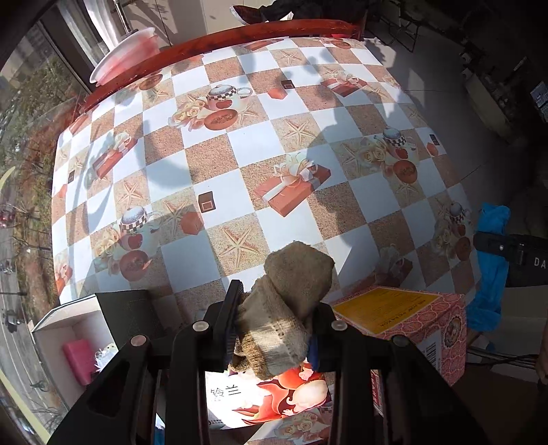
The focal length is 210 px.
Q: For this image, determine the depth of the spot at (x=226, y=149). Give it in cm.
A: around 26.7 centimeters
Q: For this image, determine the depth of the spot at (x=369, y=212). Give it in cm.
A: around 25.5 centimeters
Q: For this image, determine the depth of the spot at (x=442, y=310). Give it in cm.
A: around 9.4 centimeters
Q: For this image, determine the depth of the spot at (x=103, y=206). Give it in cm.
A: around 25.0 centimeters
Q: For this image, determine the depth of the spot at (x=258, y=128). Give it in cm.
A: around 27.3 centimeters
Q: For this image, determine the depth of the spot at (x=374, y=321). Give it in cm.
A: around 13.1 centimeters
